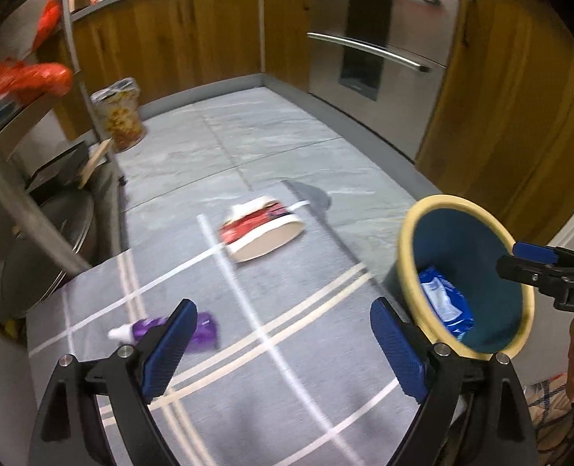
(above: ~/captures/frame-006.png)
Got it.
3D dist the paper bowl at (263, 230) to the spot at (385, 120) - 62 cm.
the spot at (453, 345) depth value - 17 cm.
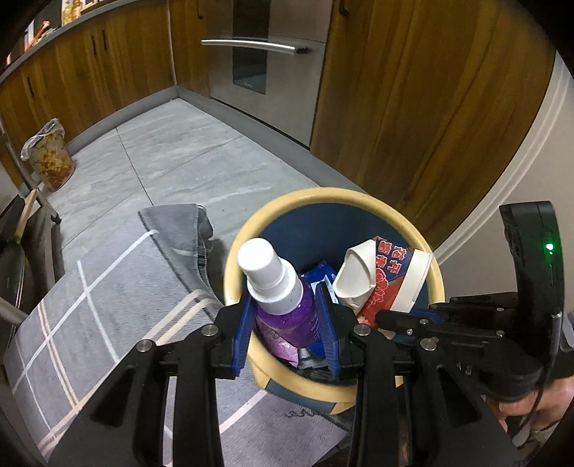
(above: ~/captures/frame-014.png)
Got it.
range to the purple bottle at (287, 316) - 10 cm.
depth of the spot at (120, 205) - 58 cm.
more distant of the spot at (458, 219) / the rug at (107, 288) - The spot at (458, 219).
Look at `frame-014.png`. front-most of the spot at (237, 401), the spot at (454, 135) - The spot at (237, 401).
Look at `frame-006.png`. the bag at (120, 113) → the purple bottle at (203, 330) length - 101 cm.
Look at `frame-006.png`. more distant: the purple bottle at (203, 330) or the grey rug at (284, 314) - The grey rug.
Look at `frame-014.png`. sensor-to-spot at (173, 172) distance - 68 cm.
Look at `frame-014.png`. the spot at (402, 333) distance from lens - 14 cm.
